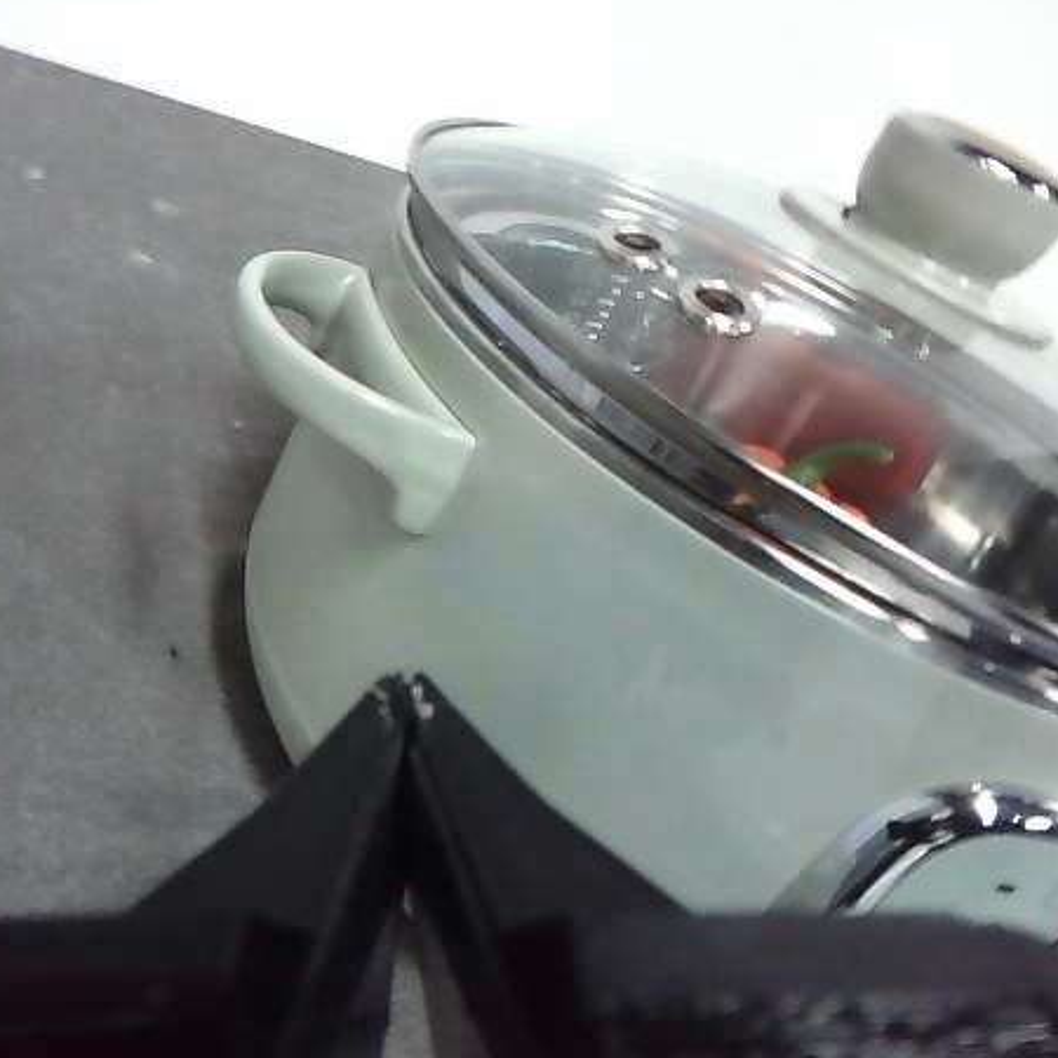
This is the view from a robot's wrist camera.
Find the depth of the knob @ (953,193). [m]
0.232 metres
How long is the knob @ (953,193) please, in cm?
4.4 centimetres
